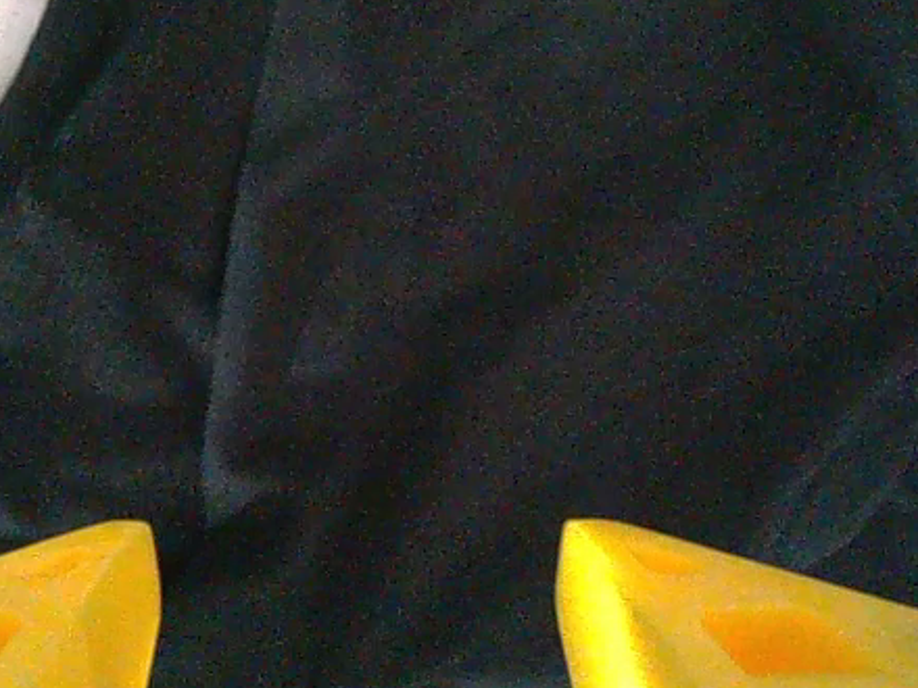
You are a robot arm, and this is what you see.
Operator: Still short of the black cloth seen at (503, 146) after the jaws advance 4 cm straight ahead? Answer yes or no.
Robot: yes
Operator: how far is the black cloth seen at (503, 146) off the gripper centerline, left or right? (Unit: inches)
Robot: 1.3 in right, more or less.
